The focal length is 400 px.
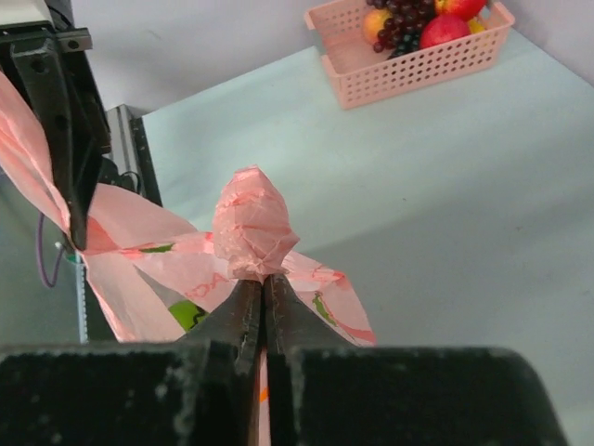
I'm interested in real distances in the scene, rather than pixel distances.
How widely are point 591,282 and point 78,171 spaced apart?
1.837ft

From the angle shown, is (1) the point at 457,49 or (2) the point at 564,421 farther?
(1) the point at 457,49

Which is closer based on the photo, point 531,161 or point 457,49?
point 531,161

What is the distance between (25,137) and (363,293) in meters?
0.425

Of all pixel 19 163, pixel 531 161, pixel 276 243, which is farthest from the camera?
pixel 531 161

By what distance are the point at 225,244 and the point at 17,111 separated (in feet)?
0.559

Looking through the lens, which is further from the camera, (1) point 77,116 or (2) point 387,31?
(2) point 387,31

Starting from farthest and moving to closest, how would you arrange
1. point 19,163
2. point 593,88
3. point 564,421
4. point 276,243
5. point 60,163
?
point 593,88, point 564,421, point 60,163, point 19,163, point 276,243

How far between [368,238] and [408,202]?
0.273ft

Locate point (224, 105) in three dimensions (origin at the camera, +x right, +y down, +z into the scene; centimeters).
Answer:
(-14.3, -22.9, 77.0)

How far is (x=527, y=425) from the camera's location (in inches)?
1.26

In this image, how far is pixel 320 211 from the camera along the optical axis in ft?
1.994

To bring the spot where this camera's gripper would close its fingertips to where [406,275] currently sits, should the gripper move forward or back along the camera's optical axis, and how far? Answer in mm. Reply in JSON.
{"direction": "forward", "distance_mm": 386}

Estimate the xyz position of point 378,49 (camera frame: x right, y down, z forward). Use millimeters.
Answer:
(150, -324, 758)

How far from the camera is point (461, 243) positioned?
1.796 feet

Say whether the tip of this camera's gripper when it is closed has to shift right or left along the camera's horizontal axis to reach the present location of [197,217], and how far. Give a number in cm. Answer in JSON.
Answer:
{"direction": "left", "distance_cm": 15.0}

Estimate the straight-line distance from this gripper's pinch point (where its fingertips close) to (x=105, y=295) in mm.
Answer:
150

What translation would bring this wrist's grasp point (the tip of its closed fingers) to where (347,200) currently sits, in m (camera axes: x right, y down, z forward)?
(0.087, -0.052, 0.462)

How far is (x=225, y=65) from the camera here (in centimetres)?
84.0

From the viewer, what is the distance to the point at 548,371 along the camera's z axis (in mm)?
454

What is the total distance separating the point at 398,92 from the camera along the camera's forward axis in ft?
2.311

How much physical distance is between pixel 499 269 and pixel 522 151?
200 mm

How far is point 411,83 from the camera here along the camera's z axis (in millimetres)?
692

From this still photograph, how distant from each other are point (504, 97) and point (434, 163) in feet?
0.585

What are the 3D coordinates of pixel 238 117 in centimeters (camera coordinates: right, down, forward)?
(-11.0, -19.8, 74.3)

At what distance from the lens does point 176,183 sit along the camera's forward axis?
2.240ft

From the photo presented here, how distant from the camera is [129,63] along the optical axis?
0.757 meters
